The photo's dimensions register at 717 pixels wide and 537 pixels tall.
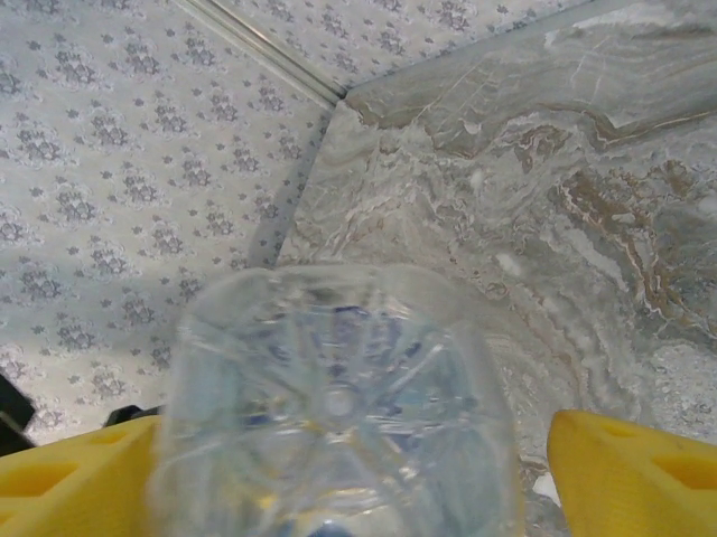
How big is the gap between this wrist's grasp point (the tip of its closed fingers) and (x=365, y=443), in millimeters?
7

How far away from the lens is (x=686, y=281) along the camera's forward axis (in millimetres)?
282

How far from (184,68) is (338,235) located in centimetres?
35.2

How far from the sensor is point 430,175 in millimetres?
510

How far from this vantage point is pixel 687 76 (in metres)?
0.326

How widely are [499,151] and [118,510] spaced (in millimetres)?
442

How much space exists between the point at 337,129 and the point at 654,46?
469mm

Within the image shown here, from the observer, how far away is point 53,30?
0.560 meters

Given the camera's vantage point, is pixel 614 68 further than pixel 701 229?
Yes

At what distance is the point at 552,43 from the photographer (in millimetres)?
437

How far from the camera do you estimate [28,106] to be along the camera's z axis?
553 millimetres

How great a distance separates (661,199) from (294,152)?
0.601 meters

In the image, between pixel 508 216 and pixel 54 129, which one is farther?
pixel 54 129

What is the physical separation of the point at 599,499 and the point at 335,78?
0.788 metres

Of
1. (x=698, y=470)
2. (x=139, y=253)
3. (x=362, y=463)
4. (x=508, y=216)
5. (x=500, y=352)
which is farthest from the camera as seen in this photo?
(x=139, y=253)

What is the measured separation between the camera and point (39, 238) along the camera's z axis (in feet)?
1.891

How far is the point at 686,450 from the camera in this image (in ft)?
0.233

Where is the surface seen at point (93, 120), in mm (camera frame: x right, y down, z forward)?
(-367, -205, 597)

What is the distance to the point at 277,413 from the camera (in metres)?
0.096

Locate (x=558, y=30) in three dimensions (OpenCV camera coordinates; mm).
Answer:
(200, -241, 437)

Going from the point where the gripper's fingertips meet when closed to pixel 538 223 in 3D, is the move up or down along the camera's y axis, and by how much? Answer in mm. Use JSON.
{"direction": "up", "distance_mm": 75}

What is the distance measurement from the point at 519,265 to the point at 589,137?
0.124 m

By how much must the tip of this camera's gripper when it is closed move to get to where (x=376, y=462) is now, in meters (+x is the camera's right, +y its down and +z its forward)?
(0.003, 0.008, 0.005)

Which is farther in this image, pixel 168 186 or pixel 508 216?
pixel 168 186

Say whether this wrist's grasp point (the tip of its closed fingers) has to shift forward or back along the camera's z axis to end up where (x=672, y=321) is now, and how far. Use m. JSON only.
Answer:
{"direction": "forward", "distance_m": 0.187}

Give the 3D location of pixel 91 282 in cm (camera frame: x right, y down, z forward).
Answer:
(-38.3, 1.9, 61.8)

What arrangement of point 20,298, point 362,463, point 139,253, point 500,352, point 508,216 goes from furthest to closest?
point 139,253
point 20,298
point 508,216
point 500,352
point 362,463
